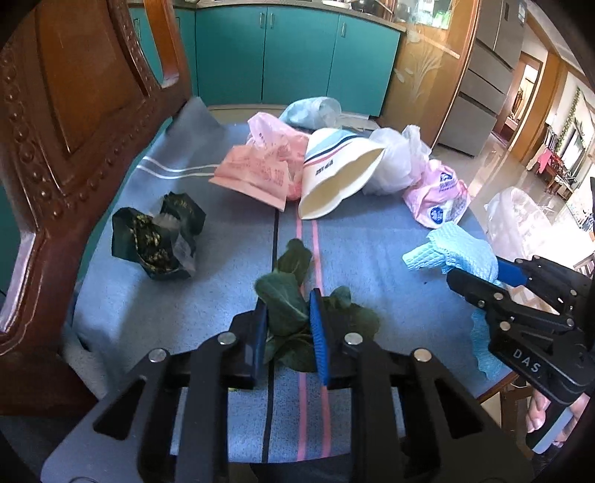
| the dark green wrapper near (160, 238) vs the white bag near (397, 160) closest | the dark green wrapper |
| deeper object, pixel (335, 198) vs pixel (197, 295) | pixel (335, 198) |
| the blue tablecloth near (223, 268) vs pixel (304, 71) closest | the blue tablecloth near (223, 268) |
